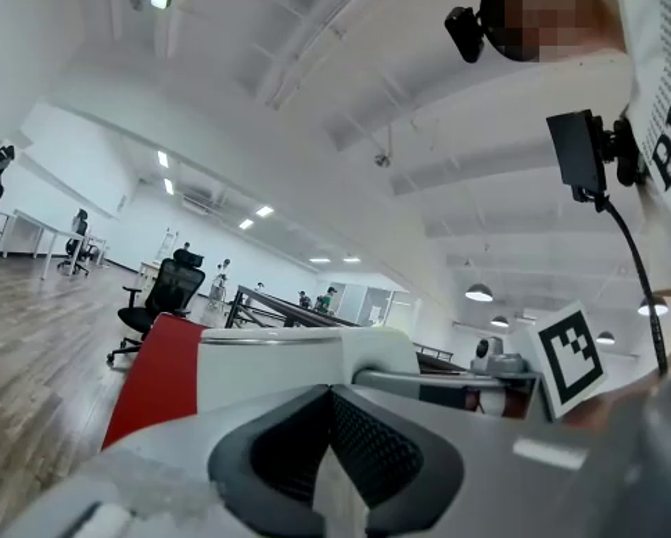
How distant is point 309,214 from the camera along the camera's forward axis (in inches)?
110.67

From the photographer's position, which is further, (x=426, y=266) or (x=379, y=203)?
(x=426, y=266)

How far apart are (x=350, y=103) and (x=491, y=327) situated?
625.3 cm

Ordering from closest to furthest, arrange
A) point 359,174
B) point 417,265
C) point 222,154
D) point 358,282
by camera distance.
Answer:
point 222,154 < point 359,174 < point 417,265 < point 358,282

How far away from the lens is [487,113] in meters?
1.798

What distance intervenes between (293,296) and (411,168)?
4.219 m

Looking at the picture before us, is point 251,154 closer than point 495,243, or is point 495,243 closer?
point 251,154

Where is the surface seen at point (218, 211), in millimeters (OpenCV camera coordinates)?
(-2884, -1462, 4700)

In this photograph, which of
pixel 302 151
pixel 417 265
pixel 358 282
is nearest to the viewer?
pixel 302 151

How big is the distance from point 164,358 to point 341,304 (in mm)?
5102

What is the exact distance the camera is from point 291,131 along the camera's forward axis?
2.537 metres

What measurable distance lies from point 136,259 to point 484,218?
7.758 m

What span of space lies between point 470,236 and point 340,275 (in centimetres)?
329.6

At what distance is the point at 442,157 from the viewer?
106.11 inches

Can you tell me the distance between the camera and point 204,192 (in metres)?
4.534

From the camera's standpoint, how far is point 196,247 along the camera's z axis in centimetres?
476.7

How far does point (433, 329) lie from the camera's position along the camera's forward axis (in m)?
5.274

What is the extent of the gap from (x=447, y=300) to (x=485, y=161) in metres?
3.999

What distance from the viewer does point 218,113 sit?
6.400 feet

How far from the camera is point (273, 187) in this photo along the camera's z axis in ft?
8.086

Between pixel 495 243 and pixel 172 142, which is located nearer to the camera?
pixel 172 142

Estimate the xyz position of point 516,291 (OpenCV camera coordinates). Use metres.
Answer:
(4.810, 0.548, 4.654)

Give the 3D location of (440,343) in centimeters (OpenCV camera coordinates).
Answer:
(295.9, 205.1, 541.0)
